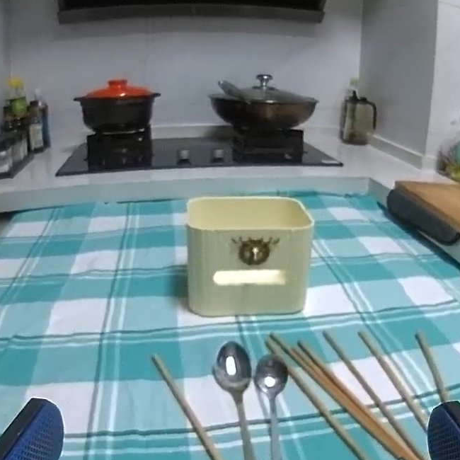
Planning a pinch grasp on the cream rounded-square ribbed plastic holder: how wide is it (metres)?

The cream rounded-square ribbed plastic holder: about 0.153 meters.

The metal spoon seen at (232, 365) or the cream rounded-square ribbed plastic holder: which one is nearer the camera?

The metal spoon sits closer.

